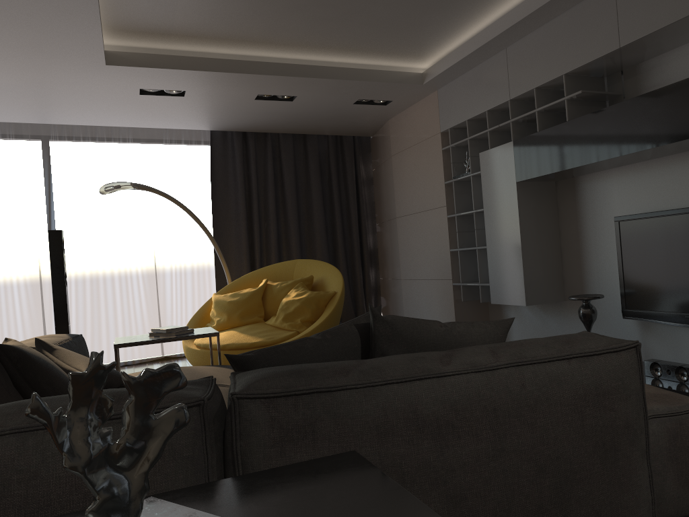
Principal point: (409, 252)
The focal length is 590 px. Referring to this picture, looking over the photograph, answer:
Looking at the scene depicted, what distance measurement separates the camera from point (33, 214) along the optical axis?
6.05m

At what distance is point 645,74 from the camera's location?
3.86 meters

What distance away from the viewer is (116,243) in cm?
647

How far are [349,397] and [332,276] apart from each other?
4001mm

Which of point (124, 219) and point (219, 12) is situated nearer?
point (219, 12)

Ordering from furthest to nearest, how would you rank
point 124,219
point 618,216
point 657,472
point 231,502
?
point 124,219 → point 618,216 → point 657,472 → point 231,502

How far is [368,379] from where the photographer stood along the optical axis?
4.50 feet

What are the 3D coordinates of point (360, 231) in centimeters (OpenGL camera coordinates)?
(-62, 27, -755)

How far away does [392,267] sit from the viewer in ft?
22.9

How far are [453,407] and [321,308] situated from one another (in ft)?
12.1

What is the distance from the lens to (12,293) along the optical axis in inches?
234

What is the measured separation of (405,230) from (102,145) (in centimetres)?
339

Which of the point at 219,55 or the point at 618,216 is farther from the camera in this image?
the point at 219,55

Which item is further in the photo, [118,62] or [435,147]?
[435,147]

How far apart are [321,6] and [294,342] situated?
3.08m

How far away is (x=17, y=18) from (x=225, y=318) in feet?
8.78

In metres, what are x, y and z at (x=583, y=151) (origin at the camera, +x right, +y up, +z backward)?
(1.14, 0.67, -3.89)

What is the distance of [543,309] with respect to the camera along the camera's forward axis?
4.99 m

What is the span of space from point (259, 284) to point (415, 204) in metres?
1.78

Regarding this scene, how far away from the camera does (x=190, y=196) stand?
6.81 meters

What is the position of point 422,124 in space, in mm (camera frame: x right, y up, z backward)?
(134, 1277, -5921)

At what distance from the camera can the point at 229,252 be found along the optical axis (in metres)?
6.71

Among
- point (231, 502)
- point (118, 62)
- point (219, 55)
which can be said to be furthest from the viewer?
point (219, 55)
